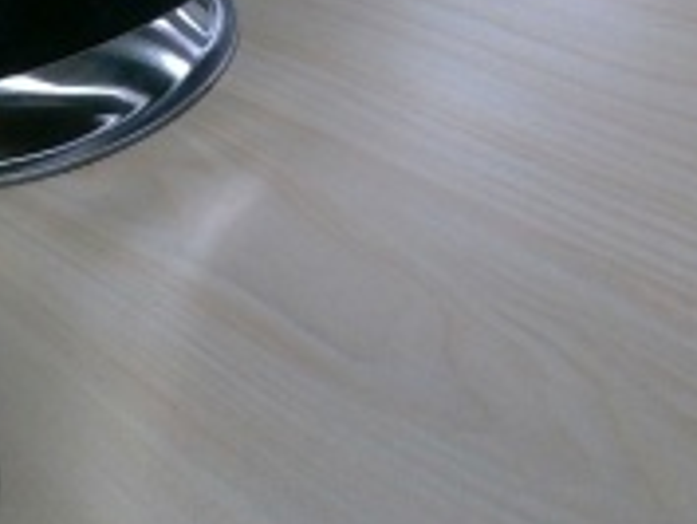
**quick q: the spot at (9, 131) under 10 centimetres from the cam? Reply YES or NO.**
NO.

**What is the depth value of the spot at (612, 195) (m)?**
Roughly 0.226 metres.

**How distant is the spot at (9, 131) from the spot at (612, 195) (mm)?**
~182 millimetres

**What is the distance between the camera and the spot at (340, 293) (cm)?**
Approximately 21.0 centimetres.

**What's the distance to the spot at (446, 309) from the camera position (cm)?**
Maybe 20.4 centimetres.

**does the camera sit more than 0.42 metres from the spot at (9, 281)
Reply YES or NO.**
NO.

